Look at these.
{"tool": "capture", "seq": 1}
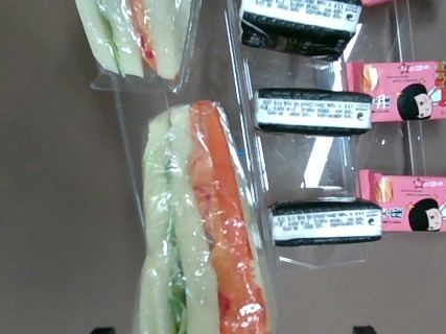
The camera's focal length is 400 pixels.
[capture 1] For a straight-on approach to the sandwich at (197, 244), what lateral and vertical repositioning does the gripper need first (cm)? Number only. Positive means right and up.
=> [-1.9, 2.8]
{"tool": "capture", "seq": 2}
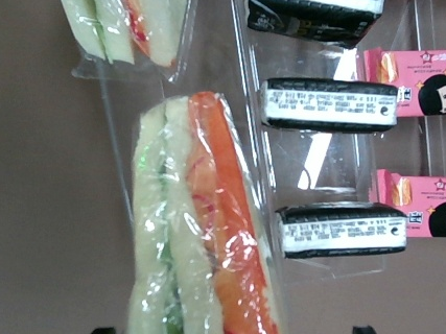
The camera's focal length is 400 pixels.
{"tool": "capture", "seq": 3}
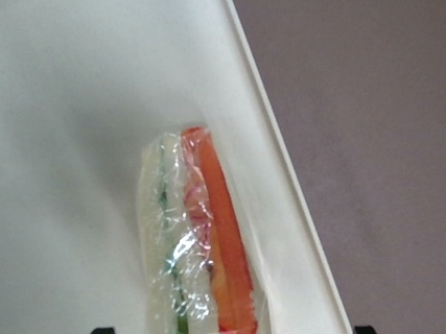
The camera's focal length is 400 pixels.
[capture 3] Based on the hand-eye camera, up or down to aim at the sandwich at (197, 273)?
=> up
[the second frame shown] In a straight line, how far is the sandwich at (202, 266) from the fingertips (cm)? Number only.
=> 3.2
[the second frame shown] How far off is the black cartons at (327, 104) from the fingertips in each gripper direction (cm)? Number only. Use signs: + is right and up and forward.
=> [4.4, 9.2, 7.6]
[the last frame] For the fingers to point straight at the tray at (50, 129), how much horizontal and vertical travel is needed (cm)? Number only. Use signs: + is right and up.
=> [-11.6, 8.0]
